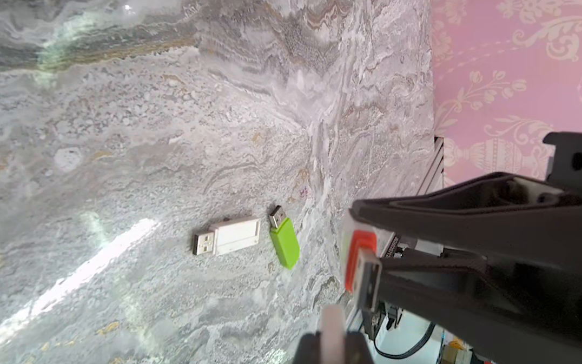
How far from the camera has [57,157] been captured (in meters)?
0.166

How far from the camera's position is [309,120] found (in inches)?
12.40

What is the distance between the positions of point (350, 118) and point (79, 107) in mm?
263

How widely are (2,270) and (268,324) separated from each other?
196 mm

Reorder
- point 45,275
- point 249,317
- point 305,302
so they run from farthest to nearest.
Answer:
1. point 305,302
2. point 249,317
3. point 45,275

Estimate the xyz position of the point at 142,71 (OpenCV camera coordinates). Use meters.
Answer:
(-0.073, -0.053, 0.188)

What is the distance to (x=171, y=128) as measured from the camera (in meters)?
0.208

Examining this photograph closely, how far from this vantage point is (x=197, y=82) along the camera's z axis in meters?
0.215

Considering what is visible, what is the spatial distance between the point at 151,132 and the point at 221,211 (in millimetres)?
71

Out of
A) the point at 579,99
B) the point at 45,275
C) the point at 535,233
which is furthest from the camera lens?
the point at 579,99

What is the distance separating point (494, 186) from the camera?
144mm

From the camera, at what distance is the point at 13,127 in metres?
0.152

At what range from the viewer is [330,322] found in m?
0.097

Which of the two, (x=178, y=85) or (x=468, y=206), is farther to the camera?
(x=178, y=85)

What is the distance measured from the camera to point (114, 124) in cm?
18.2

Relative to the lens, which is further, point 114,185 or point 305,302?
point 305,302

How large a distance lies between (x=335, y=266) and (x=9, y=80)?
0.318 m

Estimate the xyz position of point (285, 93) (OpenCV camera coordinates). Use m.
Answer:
(-0.003, -0.066, 0.283)

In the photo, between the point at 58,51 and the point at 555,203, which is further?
the point at 58,51

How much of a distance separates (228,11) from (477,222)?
0.612 ft

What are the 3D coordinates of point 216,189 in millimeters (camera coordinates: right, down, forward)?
(-46, 3, 242)

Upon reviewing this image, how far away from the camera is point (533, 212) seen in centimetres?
10.4

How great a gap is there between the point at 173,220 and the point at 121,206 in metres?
0.033
